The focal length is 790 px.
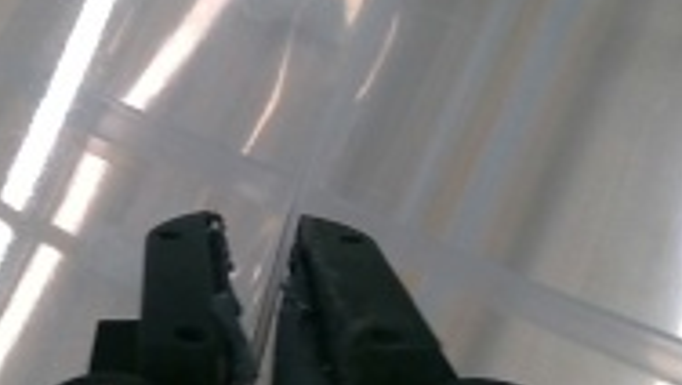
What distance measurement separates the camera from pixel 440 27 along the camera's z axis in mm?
290

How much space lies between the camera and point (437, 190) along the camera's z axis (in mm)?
273

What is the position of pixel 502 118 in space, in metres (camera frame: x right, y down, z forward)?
(0.052, -0.024, 0.280)

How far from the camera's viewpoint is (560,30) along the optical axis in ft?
0.949

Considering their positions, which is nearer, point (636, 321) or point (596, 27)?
point (636, 321)

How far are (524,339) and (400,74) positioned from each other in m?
0.098

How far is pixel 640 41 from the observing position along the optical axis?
28.8 centimetres

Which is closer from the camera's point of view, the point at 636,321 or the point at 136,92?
the point at 636,321

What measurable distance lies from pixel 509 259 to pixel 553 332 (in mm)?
26

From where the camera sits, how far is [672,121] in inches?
11.01

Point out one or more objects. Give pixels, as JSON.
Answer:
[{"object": "thin clear wall", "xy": [364, 63]}]

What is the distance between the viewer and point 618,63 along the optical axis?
0.938ft

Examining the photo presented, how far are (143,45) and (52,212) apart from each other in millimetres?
71

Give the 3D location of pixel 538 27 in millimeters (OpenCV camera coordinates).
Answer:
(65, -56, 290)

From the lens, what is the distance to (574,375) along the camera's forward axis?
0.841ft

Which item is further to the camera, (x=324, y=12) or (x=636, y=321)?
(x=324, y=12)

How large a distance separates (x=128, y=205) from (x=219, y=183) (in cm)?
3.3

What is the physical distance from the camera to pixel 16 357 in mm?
253
